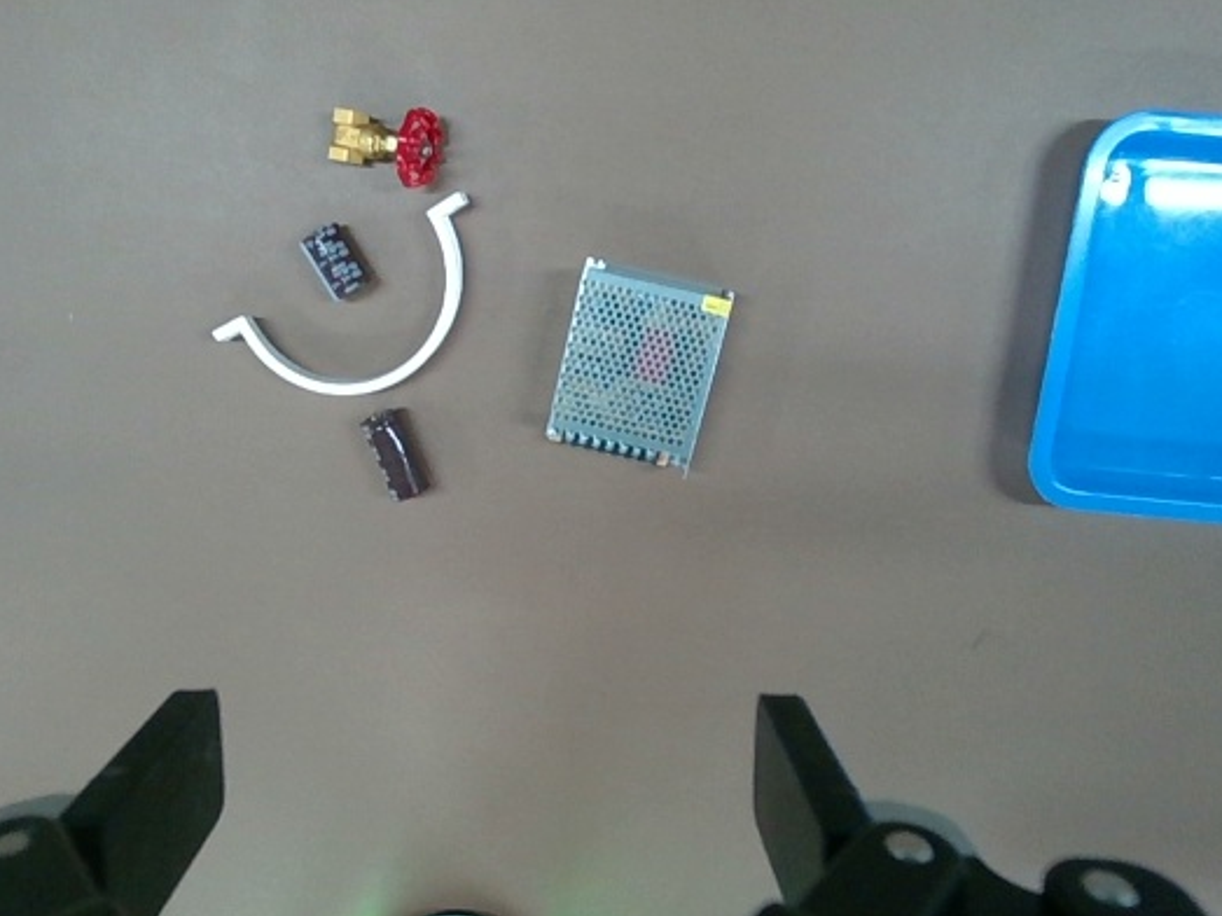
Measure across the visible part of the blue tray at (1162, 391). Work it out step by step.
True size ≈ 26.3 cm
Edges: (1155, 516), (1190, 115)
Size in the image = √((1190 − 1155)² + (516 − 115)²) = 403 px
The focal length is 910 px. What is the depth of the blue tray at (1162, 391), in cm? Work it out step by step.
Depth = focal length × true size ÷ size in the image = 910 × 26.3 ÷ 403 = 59.4 cm
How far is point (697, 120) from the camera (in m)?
0.608
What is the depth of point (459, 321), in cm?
63.8
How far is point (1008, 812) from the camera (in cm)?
69.0
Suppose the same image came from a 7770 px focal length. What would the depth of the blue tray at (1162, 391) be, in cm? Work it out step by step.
Depth = focal length × true size ÷ size in the image = 7770 × 26.3 ÷ 403 = 507.1 cm
